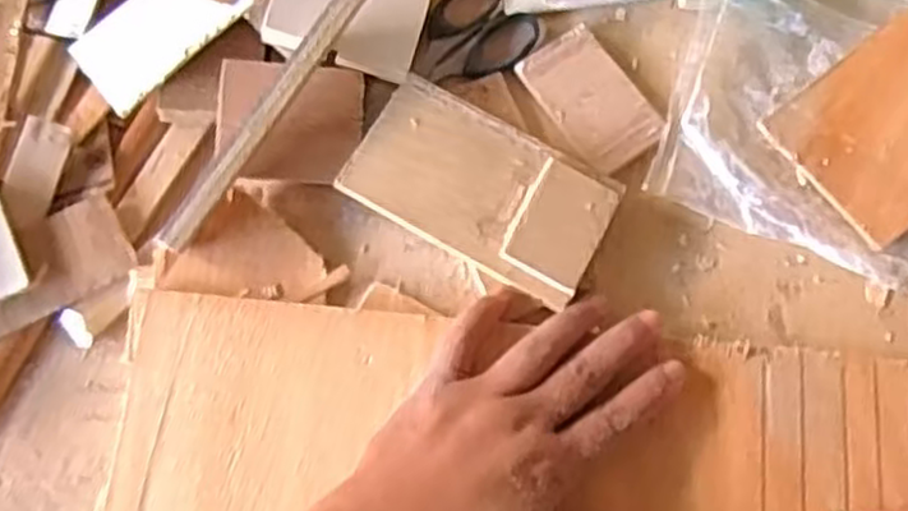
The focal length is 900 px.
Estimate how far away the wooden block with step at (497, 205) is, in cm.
44.2
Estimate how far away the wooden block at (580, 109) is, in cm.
47.3
